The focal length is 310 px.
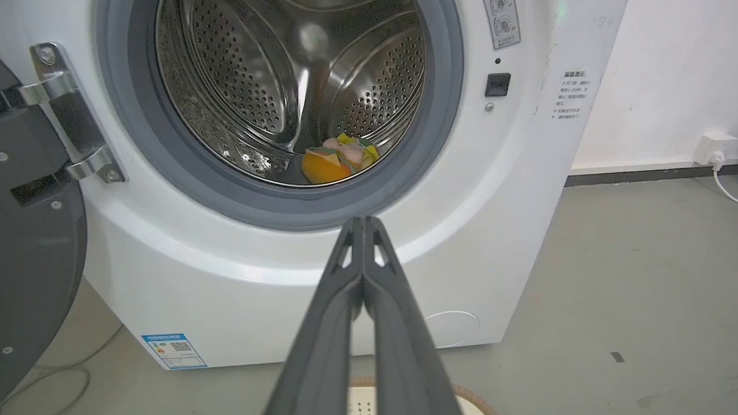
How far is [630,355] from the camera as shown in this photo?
561 mm

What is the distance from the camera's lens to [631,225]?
0.849m

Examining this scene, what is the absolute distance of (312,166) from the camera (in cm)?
60.2

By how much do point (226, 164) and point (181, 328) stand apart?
0.264m

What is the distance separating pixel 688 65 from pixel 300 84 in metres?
1.039

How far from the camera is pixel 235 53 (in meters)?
0.636

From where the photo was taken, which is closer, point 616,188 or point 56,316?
point 56,316

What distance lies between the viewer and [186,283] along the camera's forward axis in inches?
16.38

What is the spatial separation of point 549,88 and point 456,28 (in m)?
0.107

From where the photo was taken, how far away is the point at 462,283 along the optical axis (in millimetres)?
455

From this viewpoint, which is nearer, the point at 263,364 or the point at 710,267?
the point at 263,364

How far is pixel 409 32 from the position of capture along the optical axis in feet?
2.028

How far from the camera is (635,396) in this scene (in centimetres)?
50.4

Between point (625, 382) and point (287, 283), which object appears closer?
point (287, 283)

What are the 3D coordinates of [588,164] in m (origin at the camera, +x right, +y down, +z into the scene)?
(0.688, -0.135, 0.964)

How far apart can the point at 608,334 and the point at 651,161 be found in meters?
0.703

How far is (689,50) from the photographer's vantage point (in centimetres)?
78.1

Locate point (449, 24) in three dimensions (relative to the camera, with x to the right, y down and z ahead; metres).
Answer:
(0.071, -0.162, 0.274)

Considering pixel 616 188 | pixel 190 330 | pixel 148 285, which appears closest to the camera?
pixel 148 285

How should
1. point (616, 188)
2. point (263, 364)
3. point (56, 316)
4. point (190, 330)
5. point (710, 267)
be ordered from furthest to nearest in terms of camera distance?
point (616, 188)
point (710, 267)
point (263, 364)
point (190, 330)
point (56, 316)

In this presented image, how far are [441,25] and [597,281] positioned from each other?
71.3 cm

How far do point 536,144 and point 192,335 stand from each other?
55.2cm

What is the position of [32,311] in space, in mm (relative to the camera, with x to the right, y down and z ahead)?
(-331, 102, 290)
